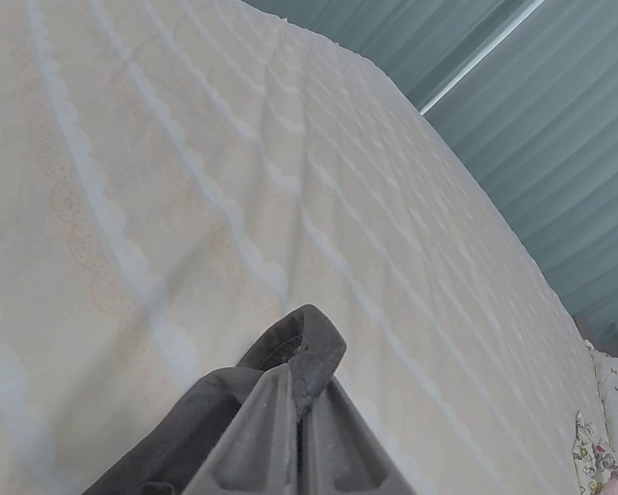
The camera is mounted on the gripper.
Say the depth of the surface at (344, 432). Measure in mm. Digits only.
66
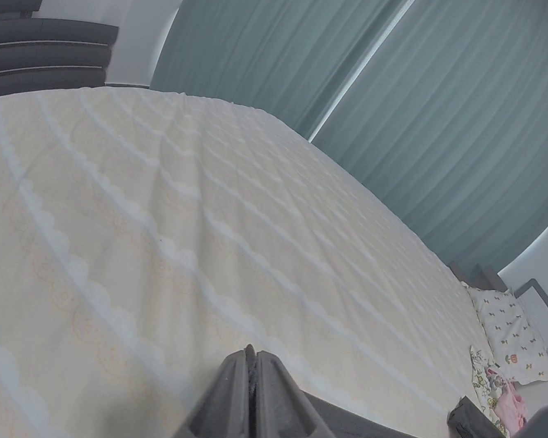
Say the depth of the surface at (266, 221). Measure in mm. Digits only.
301
